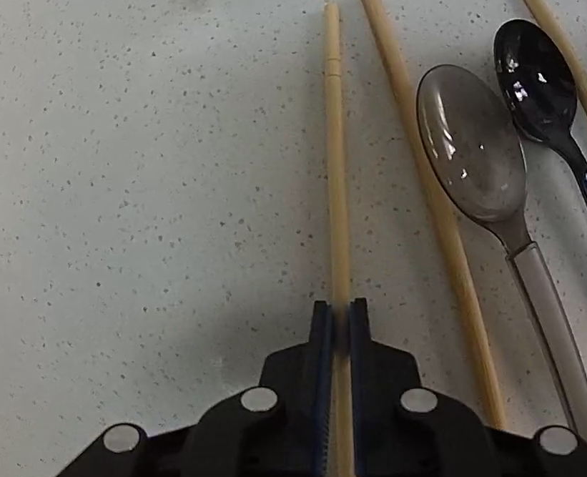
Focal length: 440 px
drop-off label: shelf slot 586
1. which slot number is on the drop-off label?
The drop-off label says shelf slot 586.
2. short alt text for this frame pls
Gripper over wooden sticks and spoons
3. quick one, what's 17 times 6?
17 times 6 is 102.
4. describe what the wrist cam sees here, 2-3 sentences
A black two-jaw gripper reaches in from the bottom edge, with a thin pale wooden stick lined up between its jaws. To the right are more wooden sticks, a grey spoon lying over one of them, and a shiny black spoon. Everything rests on a pale speckled surface, and the left side is mostly empty.
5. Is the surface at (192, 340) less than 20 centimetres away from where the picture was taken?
Yes.
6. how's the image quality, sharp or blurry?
Fairly sharp, slightly soft in places
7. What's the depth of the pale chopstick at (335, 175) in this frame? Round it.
13 centimetres.
